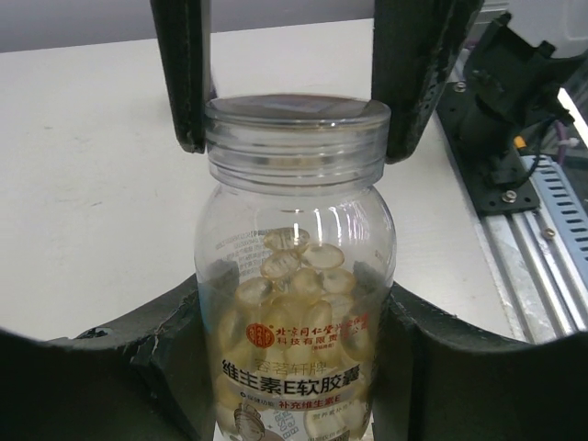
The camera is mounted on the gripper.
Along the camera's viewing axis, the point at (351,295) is 81 mm out.
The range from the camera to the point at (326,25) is 549 mm.
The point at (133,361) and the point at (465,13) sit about 84 mm from each other.
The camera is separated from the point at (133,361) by 62 mm.
